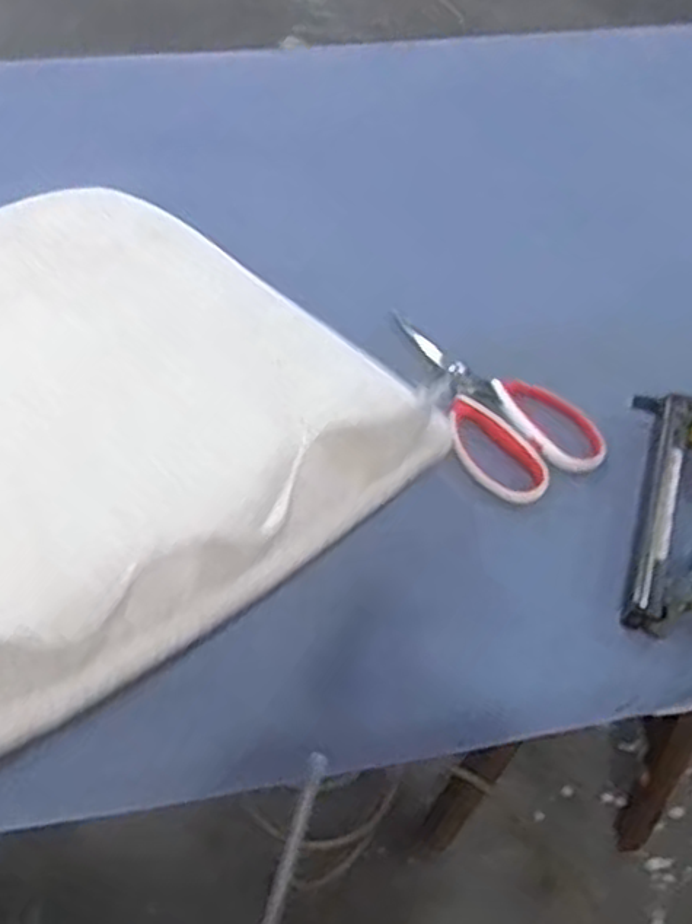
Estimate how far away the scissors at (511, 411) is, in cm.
65.2
